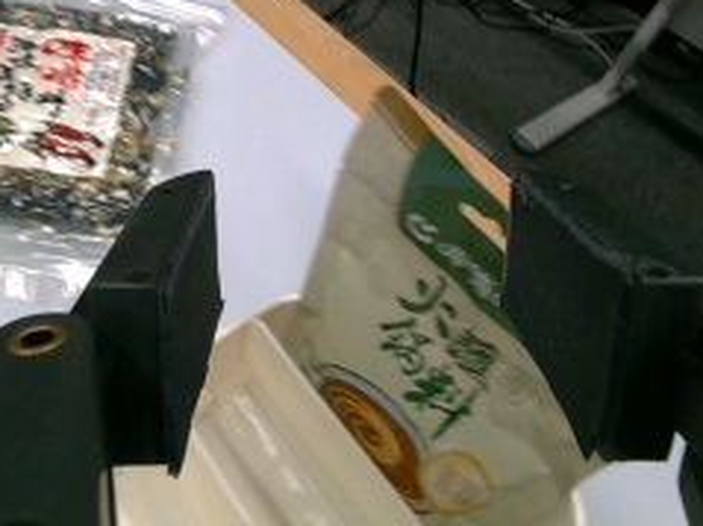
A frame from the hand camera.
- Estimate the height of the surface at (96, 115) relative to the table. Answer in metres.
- 0.016 meters.
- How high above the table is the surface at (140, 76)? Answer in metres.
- 0.015 meters.
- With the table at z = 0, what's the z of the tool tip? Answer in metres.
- 0.219 meters.
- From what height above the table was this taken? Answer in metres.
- 0.305 meters.
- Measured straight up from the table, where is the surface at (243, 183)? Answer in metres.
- 0.000 meters.
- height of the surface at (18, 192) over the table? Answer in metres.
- 0.015 meters.
